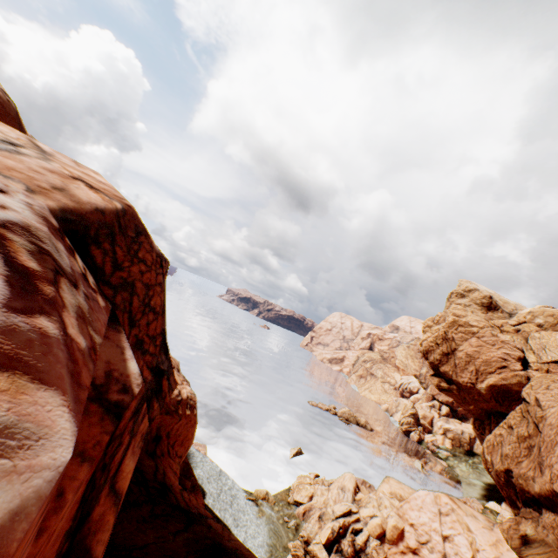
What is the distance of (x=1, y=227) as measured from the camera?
126 inches

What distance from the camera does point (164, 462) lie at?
12406mm

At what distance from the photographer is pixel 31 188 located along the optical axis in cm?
502

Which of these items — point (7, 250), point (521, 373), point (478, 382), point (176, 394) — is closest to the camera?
point (7, 250)

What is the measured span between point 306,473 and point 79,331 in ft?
158

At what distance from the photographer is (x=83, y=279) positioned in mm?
4453

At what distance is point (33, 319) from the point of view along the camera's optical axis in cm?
238

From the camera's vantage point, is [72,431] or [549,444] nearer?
[72,431]

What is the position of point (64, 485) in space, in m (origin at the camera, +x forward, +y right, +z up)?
(3.13, -2.40, -2.31)

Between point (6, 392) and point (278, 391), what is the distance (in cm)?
7544

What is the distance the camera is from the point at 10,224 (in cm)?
343

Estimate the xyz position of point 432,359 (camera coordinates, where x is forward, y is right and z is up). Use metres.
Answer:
(56.69, 31.27, -16.39)

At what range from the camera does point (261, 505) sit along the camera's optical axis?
31500mm

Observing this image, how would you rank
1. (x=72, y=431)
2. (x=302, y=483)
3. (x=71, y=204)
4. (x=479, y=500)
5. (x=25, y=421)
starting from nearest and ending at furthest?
(x=25, y=421) < (x=72, y=431) < (x=71, y=204) < (x=302, y=483) < (x=479, y=500)

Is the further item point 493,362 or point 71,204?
point 493,362

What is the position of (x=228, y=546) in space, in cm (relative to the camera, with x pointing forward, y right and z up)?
(880, -158, -843)

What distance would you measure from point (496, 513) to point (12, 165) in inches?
3020

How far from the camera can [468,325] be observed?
5303 centimetres

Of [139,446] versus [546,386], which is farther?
[546,386]

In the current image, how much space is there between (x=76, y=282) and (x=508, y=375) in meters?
59.0

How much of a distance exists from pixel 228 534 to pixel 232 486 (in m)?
27.5

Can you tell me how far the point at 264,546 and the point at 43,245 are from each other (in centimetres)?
3361

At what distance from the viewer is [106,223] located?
6320mm
